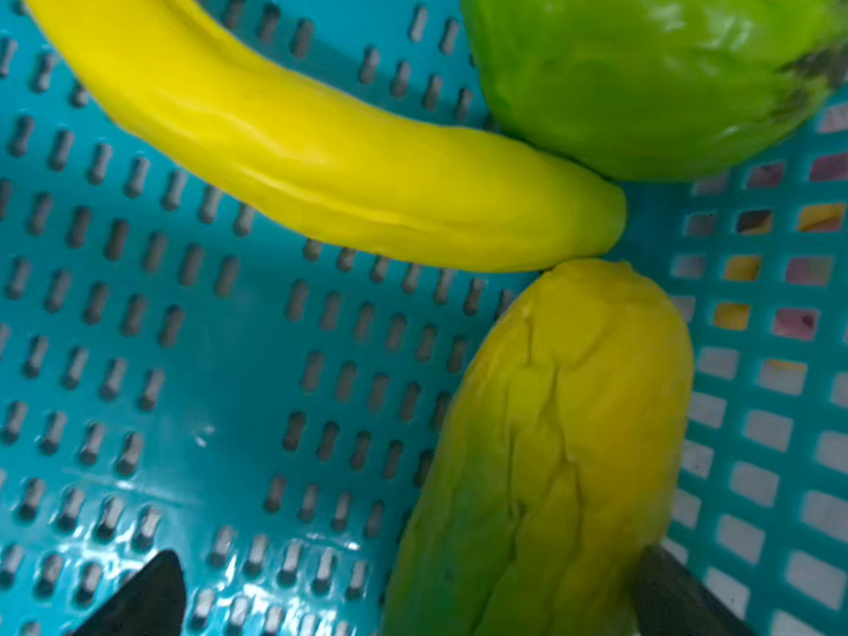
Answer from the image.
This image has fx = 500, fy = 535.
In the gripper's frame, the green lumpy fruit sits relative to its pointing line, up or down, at 9 cm up.
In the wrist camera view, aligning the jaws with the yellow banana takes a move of 3 cm to the left and 8 cm up.
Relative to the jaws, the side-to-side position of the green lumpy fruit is 4 cm to the right.
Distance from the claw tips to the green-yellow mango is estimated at 3 cm.
